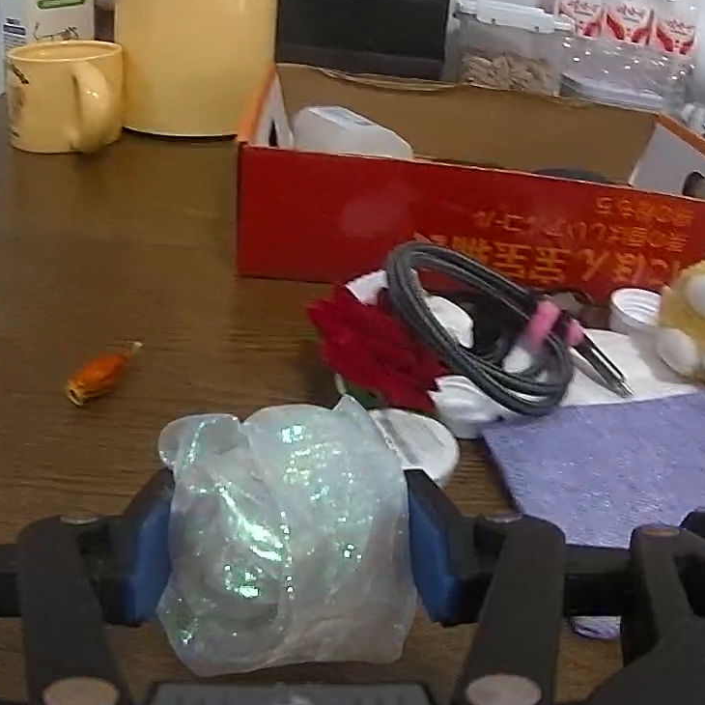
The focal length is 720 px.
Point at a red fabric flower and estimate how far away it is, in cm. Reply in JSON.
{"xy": [378, 350], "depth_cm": 25.7}
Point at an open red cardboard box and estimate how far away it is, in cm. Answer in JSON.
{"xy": [493, 229], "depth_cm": 34.4}
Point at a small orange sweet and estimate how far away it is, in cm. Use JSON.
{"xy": [102, 376], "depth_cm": 27.0}
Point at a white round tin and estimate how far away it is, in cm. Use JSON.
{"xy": [421, 446], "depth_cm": 24.6}
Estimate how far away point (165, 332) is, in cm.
32.0
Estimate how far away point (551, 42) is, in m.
0.635
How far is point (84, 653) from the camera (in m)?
0.066
